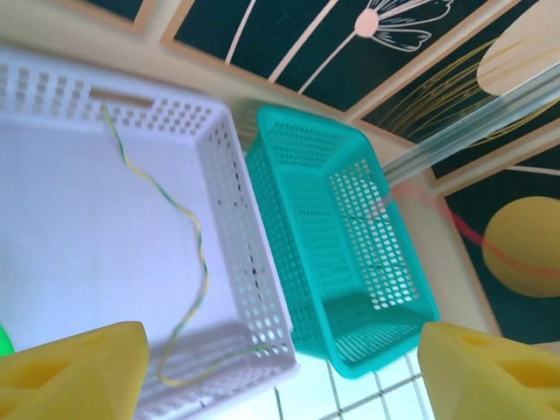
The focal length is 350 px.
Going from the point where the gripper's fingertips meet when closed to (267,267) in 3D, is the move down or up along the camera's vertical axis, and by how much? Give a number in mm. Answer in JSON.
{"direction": "down", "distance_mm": 28}

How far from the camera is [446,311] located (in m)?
0.711

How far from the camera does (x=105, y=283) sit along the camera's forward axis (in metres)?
0.344

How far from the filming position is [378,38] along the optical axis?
450 mm

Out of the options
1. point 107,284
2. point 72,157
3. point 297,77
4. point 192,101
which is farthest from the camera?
point 297,77

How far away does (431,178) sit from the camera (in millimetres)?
763

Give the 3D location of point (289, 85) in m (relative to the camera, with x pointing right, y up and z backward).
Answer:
(0.016, 0.182, -0.496)

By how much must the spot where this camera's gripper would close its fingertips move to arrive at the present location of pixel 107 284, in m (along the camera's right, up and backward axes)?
(-0.173, -0.039, -0.251)

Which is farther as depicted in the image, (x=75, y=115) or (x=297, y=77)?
(x=297, y=77)

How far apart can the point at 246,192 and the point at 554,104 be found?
1.910 ft

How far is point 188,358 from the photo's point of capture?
1.203ft

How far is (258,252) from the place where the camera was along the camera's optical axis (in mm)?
400

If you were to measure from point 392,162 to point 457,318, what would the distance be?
360 millimetres

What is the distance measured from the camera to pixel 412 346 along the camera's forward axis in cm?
45.5

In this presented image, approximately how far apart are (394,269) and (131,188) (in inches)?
16.38

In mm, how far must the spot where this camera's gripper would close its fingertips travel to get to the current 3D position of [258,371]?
297

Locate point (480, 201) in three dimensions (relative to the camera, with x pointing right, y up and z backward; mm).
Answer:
(404, 21, -685)

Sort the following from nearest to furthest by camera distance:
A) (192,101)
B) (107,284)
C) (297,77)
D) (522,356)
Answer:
(522,356)
(107,284)
(192,101)
(297,77)

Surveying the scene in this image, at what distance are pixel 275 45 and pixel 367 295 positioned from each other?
0.414m

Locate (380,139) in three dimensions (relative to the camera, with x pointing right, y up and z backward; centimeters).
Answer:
(20.6, 14.6, -69.8)

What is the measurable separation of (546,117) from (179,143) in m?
0.634

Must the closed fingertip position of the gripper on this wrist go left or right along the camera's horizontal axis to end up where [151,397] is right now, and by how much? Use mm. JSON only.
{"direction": "left", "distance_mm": 122}

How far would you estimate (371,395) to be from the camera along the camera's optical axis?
51.8 cm

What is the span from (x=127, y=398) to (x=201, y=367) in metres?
0.316

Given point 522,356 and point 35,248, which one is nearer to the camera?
point 522,356

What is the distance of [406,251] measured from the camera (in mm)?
559

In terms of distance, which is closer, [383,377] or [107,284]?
[107,284]
